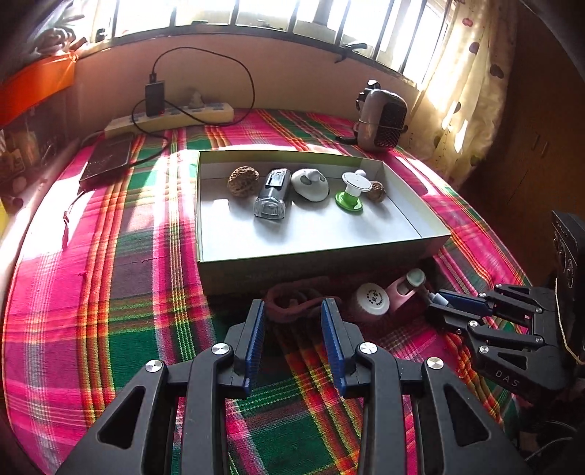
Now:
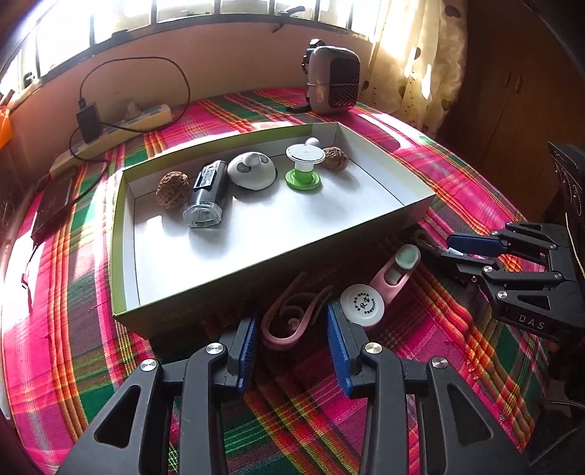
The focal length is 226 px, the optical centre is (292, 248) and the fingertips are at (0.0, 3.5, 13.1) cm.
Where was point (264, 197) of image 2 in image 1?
[316, 208]
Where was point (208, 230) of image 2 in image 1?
[270, 222]
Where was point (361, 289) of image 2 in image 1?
[373, 287]
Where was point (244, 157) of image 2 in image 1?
[306, 172]
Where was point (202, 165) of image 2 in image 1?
[270, 169]
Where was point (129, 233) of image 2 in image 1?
[199, 205]
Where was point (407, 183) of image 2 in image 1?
[428, 222]
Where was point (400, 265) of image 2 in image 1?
[410, 282]
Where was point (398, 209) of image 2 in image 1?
[418, 239]
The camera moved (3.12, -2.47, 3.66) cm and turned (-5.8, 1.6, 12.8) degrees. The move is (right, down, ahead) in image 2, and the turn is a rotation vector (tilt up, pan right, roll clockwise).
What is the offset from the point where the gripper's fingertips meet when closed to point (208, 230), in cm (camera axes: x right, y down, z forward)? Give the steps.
Match in image 1: (270, 222)
Lens distortion: too large to triangulate
Estimated depth: about 16.2 cm
Right of the camera: about -6.4 cm
Down from the camera: about -1.3 cm
From the fingertips = (right, down, depth) - fingertips = (-6.4, -1.3, 16.2) - (0.0, 3.5, 13.1) = (-6.4, -4.8, 3.1) cm
Between the fingers? no
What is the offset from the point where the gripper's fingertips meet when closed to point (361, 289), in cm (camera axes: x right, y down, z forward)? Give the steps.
Match in image 1: (373, 287)
Lens distortion: small
Corrected for the turn = (373, 287) rotated by (5.8, -1.6, -12.8) degrees = (369, 246)
Shift in y = 246 - 289 = -43 px
Pixels from centre = 246 - 248 = -2 px
Depth = (focal length * move down - pixels from centre * move ahead) / shift = (226 * (-2.47) - (-2) * 3.66) / (-43) = (-558.22 - (-7.32)) / (-43) = -550.9 / (-43) = 12.8 cm
Right of the camera: about 4.1 cm
Down from the camera: about 2.5 cm
From the fingertips = (right, down, depth) - fingertips = (4.1, 2.5, 12.8) - (0.0, 3.5, 13.1) = (4.1, -1.0, -0.3) cm
Between the fingers? maybe
